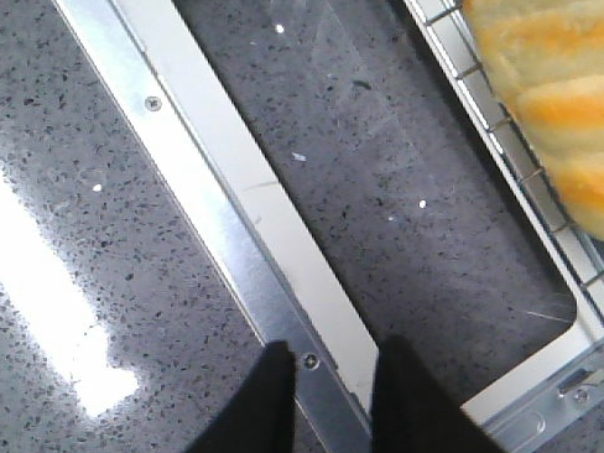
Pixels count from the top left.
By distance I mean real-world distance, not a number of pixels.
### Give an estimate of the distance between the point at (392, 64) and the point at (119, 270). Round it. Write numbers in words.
Sixteen centimetres

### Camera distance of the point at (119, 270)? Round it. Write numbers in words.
Twenty-seven centimetres

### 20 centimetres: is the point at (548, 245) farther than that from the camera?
Yes

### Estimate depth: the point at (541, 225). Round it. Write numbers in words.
Twenty-eight centimetres

